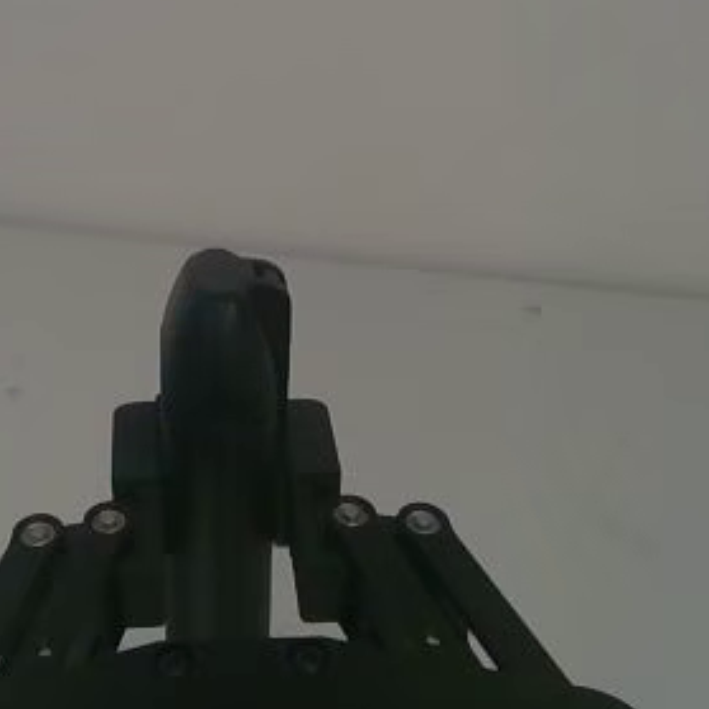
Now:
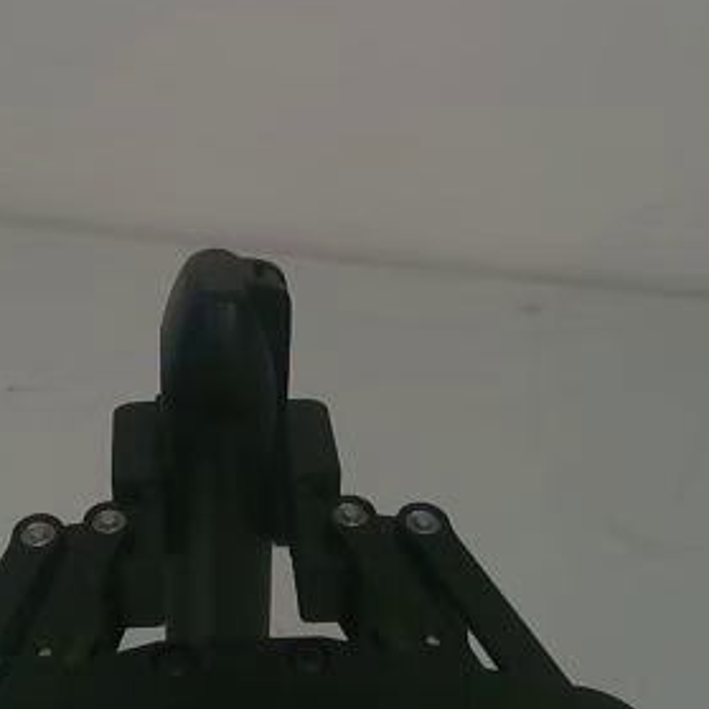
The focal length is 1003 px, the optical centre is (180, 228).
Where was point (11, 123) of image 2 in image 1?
[15, 122]
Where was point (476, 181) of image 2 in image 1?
[479, 182]
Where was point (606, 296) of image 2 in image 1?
[608, 297]
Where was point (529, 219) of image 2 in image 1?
[533, 221]
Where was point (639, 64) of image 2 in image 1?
[642, 65]
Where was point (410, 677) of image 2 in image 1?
on the gripper
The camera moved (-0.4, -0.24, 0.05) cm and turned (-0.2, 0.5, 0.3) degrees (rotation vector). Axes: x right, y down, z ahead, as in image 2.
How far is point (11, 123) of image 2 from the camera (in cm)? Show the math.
In image 1: (15, 122)
Lens distortion: small
Without the rotation = (15, 122) rotated by (0.2, -0.5, -0.3) degrees = (5, 119)
Disparity in x = 5 − 11 = -6 px, too small to triangulate
Depth by eye ≈ 59.6 cm
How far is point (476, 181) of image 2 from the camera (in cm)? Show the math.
In image 1: (479, 182)
Lens distortion: small
Without the rotation = (479, 182) rotated by (0.2, -0.5, -0.3) degrees = (469, 177)
Disparity in x = 469 − 476 = -7 px, too small to triangulate
Depth by eye ≈ 57.1 cm
